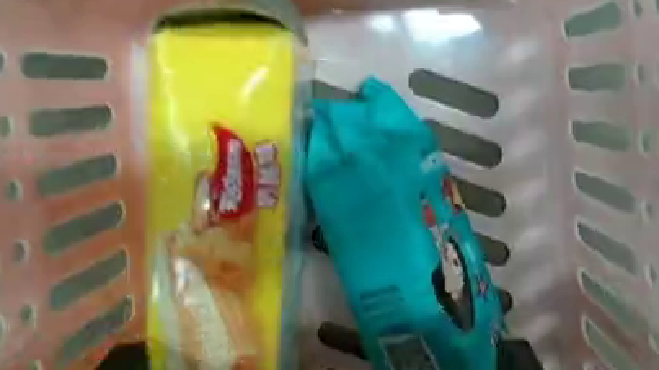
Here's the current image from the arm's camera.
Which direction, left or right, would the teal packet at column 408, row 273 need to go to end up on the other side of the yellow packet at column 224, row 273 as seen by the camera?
left

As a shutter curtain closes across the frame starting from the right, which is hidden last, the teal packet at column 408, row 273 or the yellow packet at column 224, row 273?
the yellow packet

